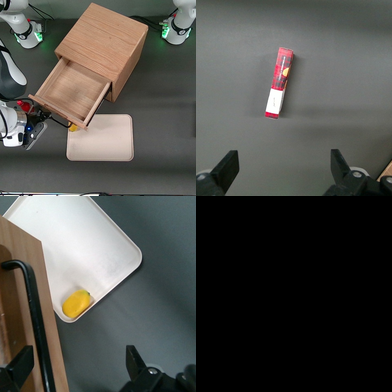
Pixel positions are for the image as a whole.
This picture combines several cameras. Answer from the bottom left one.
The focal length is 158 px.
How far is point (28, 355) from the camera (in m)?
0.130
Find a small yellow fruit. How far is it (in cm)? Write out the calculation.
Position in the image: (76, 304)
Opposite edges: (65, 315), (88, 292)
Size in the image = √((88 − 65)² + (315 − 292)²) = 33 px
True size ≈ 8.0 cm
Depth = focal length × true size / size in the image = 158 × 8.0 / 33 = 38.3 cm
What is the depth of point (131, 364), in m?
0.120
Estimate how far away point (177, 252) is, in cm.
35.8
